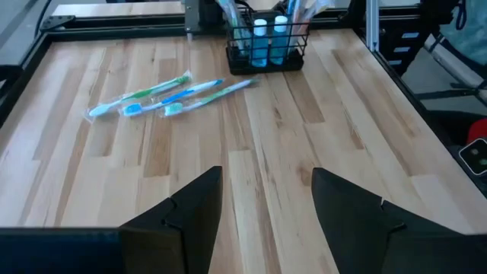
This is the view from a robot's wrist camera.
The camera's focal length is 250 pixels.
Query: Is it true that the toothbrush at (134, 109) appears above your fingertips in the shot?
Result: yes
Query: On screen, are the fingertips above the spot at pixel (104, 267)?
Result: yes
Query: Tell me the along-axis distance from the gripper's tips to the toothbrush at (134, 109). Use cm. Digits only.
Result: 31.1
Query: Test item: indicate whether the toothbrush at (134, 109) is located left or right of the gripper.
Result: left
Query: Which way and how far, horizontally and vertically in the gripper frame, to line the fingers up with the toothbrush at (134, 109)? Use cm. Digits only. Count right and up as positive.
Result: -19.9, -4.0
